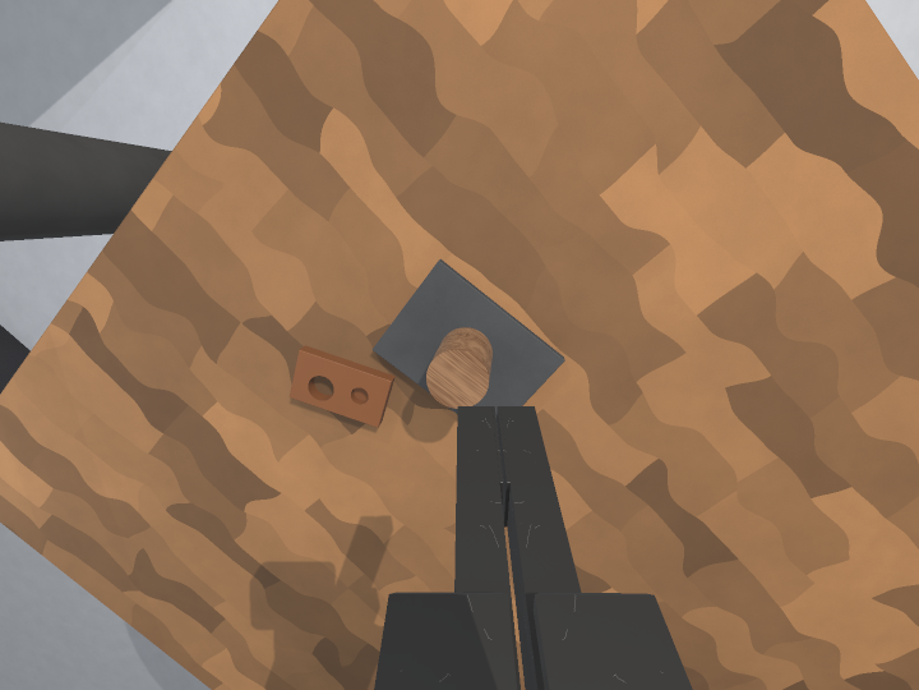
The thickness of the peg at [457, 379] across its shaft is 1.5 inches.
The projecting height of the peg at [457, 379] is 2.0 inches.
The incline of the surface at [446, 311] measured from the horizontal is 0 deg.
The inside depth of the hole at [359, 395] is 0.3 inches.
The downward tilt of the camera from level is 72 deg.
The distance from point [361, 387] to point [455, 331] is 3.4 inches.
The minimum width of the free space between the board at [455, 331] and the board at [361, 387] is 0.4 inches.
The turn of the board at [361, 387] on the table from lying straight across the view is 18 deg.
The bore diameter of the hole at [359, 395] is 0.5 inches.
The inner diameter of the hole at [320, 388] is 0.8 inches.
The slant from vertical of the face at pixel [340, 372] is 89 deg.
